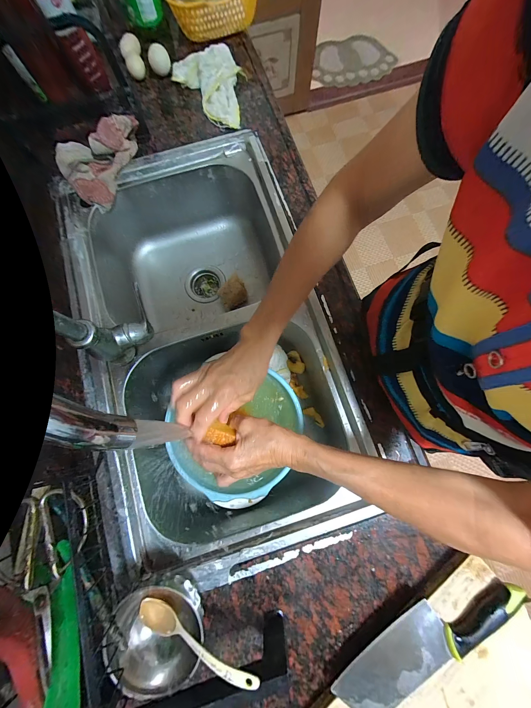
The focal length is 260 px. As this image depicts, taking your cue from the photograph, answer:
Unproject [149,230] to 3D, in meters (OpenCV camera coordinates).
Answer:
(-0.291, -0.311, 0.647)

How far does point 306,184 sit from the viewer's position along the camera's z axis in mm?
528

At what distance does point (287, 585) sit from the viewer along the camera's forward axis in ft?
1.278

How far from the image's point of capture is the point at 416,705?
1.105 ft

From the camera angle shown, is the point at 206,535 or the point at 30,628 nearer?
the point at 30,628

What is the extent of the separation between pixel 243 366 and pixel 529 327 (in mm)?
245

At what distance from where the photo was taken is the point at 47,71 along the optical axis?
0.502 m

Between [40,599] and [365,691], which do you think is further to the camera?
[365,691]

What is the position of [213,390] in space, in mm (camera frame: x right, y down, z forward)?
(-59, 41, 290)

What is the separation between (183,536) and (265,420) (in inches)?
10.83

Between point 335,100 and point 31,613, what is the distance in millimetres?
2237

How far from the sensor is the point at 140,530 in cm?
41.1

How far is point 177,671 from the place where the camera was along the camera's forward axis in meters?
0.317

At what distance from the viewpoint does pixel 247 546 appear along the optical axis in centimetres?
40.0

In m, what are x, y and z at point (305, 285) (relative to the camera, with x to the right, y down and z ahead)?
(0.051, -0.088, 0.331)

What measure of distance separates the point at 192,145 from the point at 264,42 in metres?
1.151

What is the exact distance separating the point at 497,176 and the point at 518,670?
598 mm

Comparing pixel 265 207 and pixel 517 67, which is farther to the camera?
pixel 265 207

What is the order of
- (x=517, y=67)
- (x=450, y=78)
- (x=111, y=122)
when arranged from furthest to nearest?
1. (x=111, y=122)
2. (x=450, y=78)
3. (x=517, y=67)

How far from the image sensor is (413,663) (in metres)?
0.341

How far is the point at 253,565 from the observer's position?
1.297ft

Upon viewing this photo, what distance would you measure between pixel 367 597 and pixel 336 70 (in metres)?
2.336

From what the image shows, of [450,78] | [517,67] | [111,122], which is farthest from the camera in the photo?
[111,122]
